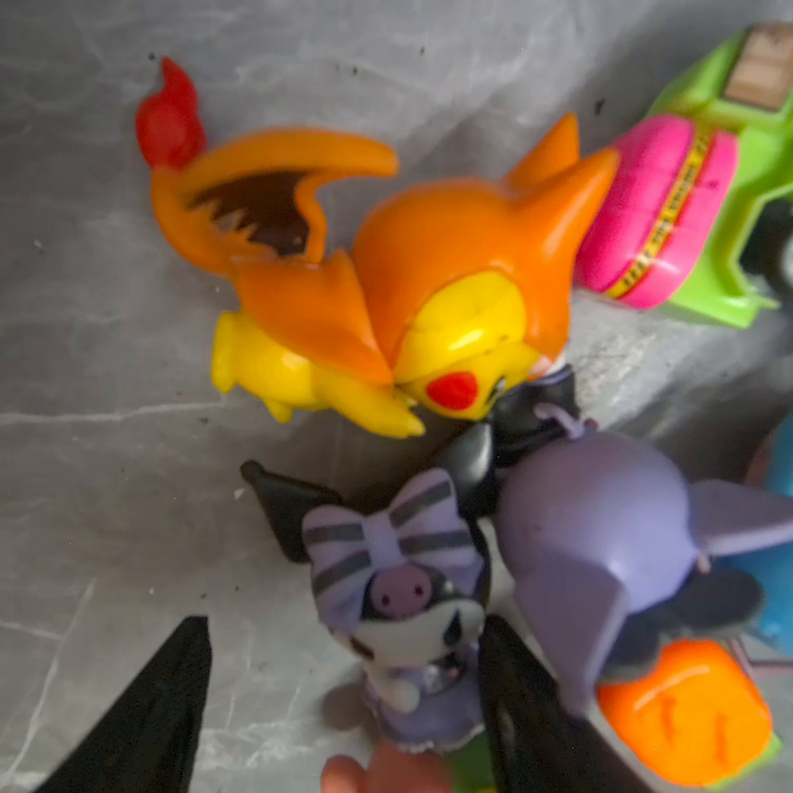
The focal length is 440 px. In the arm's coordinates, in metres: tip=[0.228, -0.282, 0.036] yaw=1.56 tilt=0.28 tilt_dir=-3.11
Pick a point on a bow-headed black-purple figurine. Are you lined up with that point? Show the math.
Bow-headed black-purple figurine: pixel (401, 604)
Where the gripper would land: (346, 640)
Offset right in the image: about 0.010 m
Offset up in the image: about 0.017 m
Image right, in the arm's axes = (cos(yaw), sin(yaw)) = (cos(1.56), sin(1.56)) = (0.011, 1.000)
Image up, in the arm's axes = (-sin(yaw), cos(yaw)) = (-1.000, 0.011)
Move = offset right * image right + offset up * image up = 0.010 * (0.011, 1.000) + 0.017 * (-1.000, 0.011) = (-0.017, 0.010) m
Goal = tip + move = (0.228, -0.282) + (-0.017, 0.010) = (0.211, -0.272) m
Length of the move = sqrt((-0.017)^2 + 0.010^2) = 0.01972 m
Lined up (within 0.02 m)? 0.01972 < 0.02, so yes
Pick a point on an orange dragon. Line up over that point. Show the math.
Orange dragon: pixel (411, 275)
Where the gripper would land: (346, 640)
Offset right in the image: about 0.010 m
Offset up in the image: about 0.070 m
Image right, in the arm's axes = (cos(yaw), sin(yaw)) = (cos(1.56), sin(1.56)) = (0.011, 1.000)
Image up, in the arm's axes = (-sin(yaw), cos(yaw)) = (-1.000, 0.011)
Move = offset right * image right + offset up * image up = 0.010 * (0.011, 1.000) + 0.070 * (-1.000, 0.011) = (-0.070, 0.011) m
Goal = tip + move = (0.228, -0.282) + (-0.070, 0.011) = (0.158, -0.271) m
Length of the move = sqrt((-0.070)^2 + 0.011^2) = 0.071 m
Lined up to begin with (within 0.02 m)? 0.071 >= 0.02, so no
